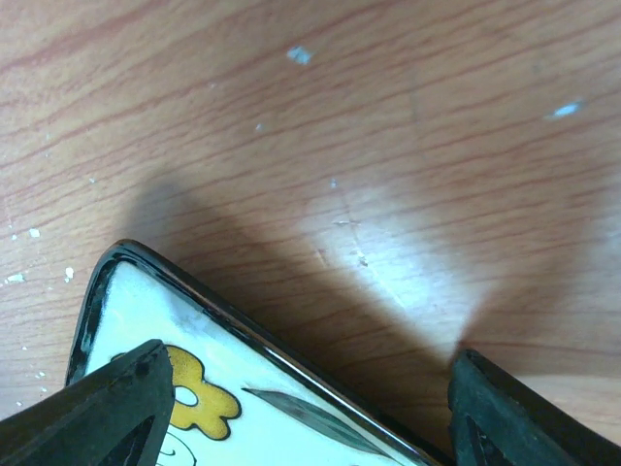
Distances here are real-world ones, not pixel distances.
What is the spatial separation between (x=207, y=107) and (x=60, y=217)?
73mm

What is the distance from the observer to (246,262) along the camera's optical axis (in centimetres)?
10.3

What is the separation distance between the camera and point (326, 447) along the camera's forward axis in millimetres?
103

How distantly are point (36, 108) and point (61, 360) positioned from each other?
124 millimetres

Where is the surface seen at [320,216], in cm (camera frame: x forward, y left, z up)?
(8.8, -0.2, 0.3)

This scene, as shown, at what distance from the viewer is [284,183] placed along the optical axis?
0.287ft

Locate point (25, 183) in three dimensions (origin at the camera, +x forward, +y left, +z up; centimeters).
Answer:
(12.0, 9.1, 1.5)

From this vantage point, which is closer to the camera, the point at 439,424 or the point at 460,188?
the point at 460,188

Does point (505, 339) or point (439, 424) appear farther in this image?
point (439, 424)

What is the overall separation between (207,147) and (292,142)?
0.022 meters

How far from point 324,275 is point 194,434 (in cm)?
8.2

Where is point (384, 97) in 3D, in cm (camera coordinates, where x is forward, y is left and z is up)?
(7.1, -1.4, 2.5)

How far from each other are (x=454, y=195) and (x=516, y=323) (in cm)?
3.4

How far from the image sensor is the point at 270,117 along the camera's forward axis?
0.081 meters

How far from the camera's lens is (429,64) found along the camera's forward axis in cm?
6.6

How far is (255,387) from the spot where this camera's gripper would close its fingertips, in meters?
0.019

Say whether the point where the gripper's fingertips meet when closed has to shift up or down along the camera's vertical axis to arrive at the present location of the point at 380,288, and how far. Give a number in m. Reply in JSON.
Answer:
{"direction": "up", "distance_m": 0.019}

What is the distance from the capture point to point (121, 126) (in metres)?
0.096

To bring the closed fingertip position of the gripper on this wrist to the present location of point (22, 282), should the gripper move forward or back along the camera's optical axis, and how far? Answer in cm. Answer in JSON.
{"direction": "forward", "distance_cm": 5.5}

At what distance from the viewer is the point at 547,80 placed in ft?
0.200

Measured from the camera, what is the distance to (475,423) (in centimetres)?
8.0

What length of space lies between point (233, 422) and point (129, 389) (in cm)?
5.1

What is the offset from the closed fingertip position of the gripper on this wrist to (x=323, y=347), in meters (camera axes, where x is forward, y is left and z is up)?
(0.013, -0.002, -0.001)

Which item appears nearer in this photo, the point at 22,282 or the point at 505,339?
the point at 505,339

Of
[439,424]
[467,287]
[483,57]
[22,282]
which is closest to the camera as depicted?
[483,57]

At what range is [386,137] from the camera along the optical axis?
74 millimetres

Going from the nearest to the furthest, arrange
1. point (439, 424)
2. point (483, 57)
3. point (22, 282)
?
point (483, 57) < point (439, 424) < point (22, 282)
